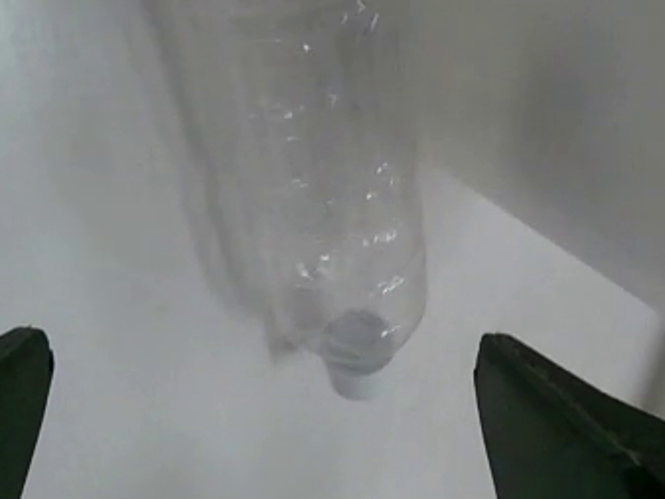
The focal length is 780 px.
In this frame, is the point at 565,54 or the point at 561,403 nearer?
the point at 561,403

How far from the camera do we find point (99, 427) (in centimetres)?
28.9

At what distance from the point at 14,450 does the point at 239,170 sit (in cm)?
16.0

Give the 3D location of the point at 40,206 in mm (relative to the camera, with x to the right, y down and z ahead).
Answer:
(-88, -13, 227)

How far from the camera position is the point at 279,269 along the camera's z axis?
315mm

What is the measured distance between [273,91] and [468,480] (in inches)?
16.73

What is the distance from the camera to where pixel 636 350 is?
748mm

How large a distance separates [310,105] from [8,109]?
113 mm

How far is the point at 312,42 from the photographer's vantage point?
26.9 centimetres

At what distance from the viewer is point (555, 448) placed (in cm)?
10.2

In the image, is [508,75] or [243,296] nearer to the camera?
[508,75]

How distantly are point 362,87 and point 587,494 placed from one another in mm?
228

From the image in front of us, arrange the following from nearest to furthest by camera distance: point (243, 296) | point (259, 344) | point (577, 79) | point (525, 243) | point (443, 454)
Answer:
1. point (577, 79)
2. point (243, 296)
3. point (259, 344)
4. point (525, 243)
5. point (443, 454)

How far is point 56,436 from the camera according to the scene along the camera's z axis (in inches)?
10.83

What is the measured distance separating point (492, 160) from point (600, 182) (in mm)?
47

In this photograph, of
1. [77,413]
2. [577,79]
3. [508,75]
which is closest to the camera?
[577,79]

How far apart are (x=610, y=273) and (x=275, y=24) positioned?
5.35 inches

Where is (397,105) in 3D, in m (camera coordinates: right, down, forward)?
(0.026, -0.059, 0.321)

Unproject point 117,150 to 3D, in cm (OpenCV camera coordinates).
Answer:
(-6.7, -3.1, 23.7)

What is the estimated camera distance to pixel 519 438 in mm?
117

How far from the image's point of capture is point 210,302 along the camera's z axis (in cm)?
29.9

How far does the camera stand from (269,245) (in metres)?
0.31

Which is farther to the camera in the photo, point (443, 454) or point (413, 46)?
point (443, 454)
